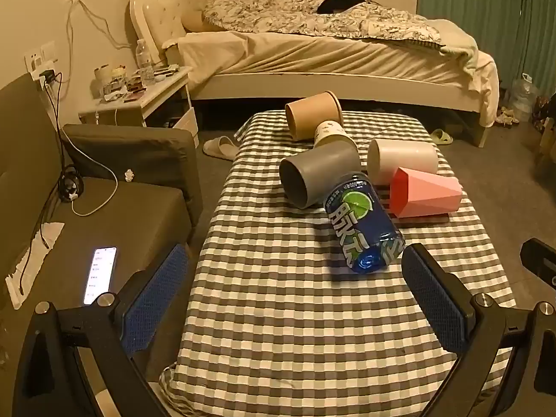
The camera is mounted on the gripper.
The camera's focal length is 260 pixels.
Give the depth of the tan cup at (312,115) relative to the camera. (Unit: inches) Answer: 18
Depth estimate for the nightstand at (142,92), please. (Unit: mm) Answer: 897
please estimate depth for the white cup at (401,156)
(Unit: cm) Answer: 35
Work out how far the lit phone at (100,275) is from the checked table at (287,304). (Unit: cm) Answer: 49
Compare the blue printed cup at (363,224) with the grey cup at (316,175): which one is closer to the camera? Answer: blue printed cup
